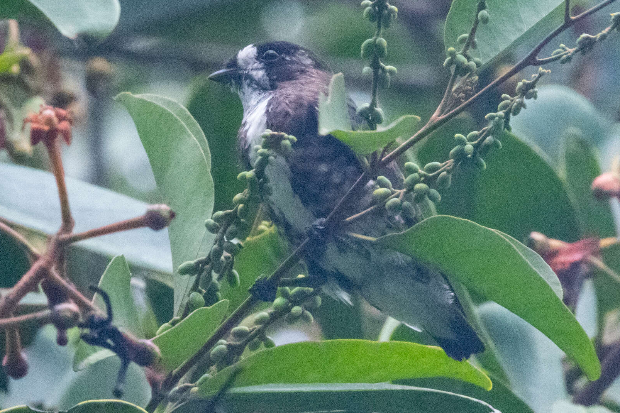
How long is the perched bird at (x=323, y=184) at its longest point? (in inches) about 4 inches
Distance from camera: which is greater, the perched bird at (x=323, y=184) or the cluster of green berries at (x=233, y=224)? the perched bird
